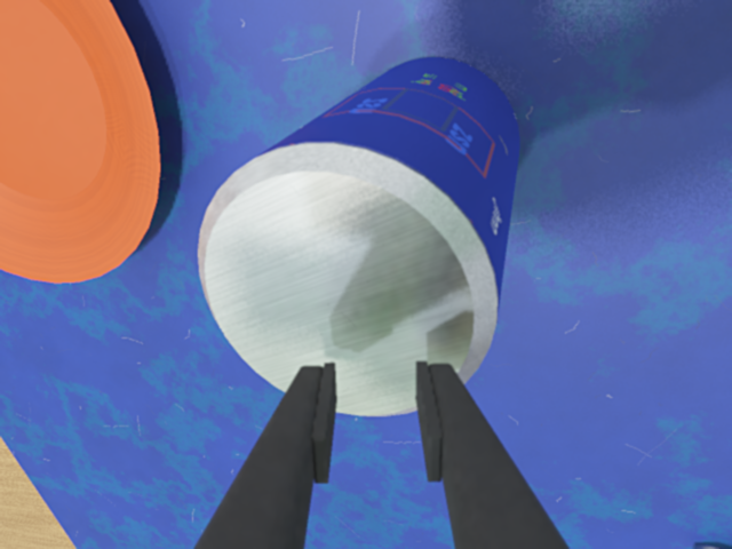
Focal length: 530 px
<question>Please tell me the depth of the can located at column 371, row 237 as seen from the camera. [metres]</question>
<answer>0.099 m</answer>
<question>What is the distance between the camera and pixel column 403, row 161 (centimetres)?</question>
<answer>9.6 cm</answer>
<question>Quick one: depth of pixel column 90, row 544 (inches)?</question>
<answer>18.3 in</answer>
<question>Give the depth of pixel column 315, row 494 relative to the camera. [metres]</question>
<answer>0.341 m</answer>
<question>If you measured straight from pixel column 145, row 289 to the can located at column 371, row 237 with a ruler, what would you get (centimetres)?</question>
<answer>23.2 cm</answer>
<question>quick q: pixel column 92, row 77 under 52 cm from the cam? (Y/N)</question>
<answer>Y</answer>
